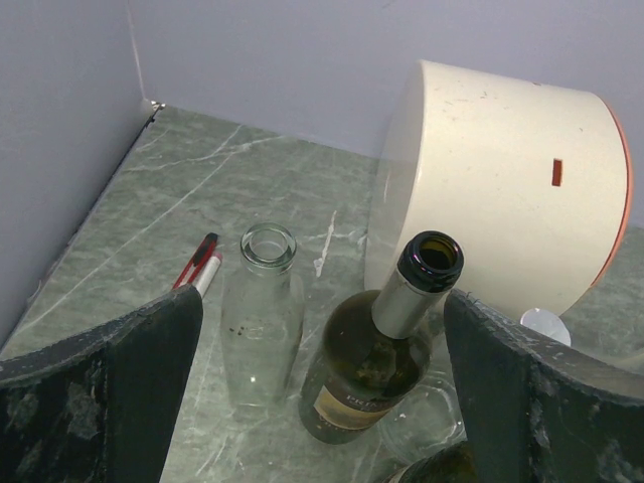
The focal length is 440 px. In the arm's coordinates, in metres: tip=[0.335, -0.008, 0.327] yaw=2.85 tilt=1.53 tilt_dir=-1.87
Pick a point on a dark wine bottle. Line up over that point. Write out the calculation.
Dark wine bottle: at (370, 359)
Spot straight below the gripper: (264, 464)
Gap right in the picture ≈ 0.049 m
Gap up in the picture ≈ 0.027 m
Picture right, in the arm's axes = (cos(yaw), sin(yaw)) = (cos(2.85), sin(2.85)) = (-0.958, 0.287)
Picture up, in the arm's axes = (-sin(yaw), cos(yaw)) = (-0.287, -0.958)
Move = gap right · picture right + gap up · picture up = 0.049 · (-0.958, 0.287) + 0.027 · (-0.287, -0.958) = (-0.055, -0.012) m
Target = tip + move = (0.335, -0.008) + (-0.055, -0.012) = (0.280, -0.020) m
Length of the move = √((-0.055)² + (-0.012)²) = 0.056 m
Lined up to begin with (within 0.02 m)? 0.056 ≥ 0.02, so no
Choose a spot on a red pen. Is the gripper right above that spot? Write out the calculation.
Red pen: at (199, 259)
Spot straight below the gripper: (264, 464)
Gap right in the picture ≈ -0.097 m
Gap up in the picture ≈ 0.206 m
Picture right, in the arm's axes = (cos(yaw), sin(yaw)) = (cos(2.85), sin(2.85)) = (-0.958, 0.287)
Picture up, in the arm's axes = (-sin(yaw), cos(yaw)) = (-0.287, -0.958)
Move = gap right · picture right + gap up · picture up = -0.097 · (-0.958, 0.287) + 0.206 · (-0.287, -0.958) = (0.034, -0.225) m
Target = tip + move = (0.335, -0.008) + (0.034, -0.225) = (0.369, -0.233) m
Length of the move = √(0.034² + (-0.225)²) = 0.228 m
Lined up (within 0.02 m)? 0.228 ≥ 0.02, so no
